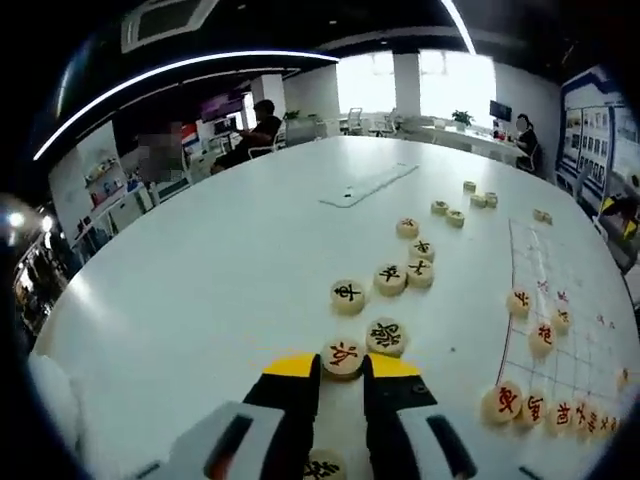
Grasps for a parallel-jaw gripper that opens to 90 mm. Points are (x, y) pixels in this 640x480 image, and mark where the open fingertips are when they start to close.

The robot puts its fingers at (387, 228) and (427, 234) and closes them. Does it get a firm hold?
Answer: Yes

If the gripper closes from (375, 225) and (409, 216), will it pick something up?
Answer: No

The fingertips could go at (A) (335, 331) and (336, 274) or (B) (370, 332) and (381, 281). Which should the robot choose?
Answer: A

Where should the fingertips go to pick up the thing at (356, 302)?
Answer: [[348, 278], [352, 323]]

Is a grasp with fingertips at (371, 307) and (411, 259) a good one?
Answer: No

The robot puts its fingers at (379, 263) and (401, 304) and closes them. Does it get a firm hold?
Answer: Yes

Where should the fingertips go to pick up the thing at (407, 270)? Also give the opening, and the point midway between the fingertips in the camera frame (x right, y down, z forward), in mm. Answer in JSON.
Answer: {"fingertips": [[395, 261], [413, 299]], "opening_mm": 45, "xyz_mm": [58, 17, 172]}

